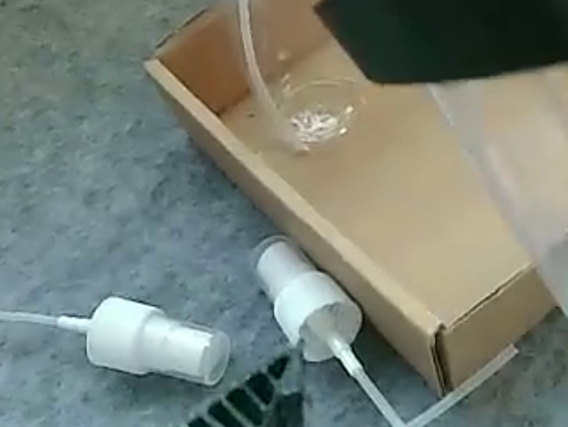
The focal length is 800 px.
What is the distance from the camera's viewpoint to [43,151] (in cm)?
33.5

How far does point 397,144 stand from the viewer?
289 millimetres

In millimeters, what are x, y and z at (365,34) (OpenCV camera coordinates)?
(10, -22, 100)

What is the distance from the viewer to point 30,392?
27.0 cm

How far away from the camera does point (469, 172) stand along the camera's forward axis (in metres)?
0.274

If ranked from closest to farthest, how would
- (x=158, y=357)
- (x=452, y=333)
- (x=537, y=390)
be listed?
1. (x=452, y=333)
2. (x=537, y=390)
3. (x=158, y=357)

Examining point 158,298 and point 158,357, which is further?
point 158,298

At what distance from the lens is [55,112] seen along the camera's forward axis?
34.6cm

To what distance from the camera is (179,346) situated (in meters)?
0.248

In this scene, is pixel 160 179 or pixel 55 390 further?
pixel 160 179

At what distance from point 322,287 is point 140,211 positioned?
3.72 inches

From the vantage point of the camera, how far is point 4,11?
1.300ft

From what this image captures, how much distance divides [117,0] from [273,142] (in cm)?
12.7

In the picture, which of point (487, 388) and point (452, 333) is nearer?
point (452, 333)

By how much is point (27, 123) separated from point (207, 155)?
9.3 cm

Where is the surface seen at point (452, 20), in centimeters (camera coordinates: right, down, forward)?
(1.9, -2.1, 8.9)

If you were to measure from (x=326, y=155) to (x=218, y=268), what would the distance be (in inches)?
2.28

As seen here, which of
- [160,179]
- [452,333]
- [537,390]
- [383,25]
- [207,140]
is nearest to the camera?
[383,25]

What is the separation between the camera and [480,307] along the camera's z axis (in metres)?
0.204

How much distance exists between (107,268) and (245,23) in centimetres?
10.1

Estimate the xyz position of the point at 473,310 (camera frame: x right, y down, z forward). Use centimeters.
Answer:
(4.9, 2.5, 20.4)

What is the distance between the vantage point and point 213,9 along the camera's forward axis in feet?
0.961

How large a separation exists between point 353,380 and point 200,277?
0.224ft
